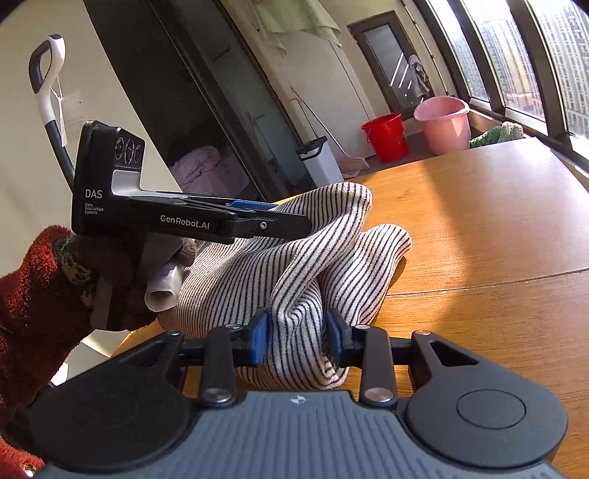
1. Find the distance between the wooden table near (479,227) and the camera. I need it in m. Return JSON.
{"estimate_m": 0.20}
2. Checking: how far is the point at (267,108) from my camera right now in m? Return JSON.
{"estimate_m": 2.15}
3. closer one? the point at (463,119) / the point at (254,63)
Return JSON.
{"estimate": "point at (463,119)"}
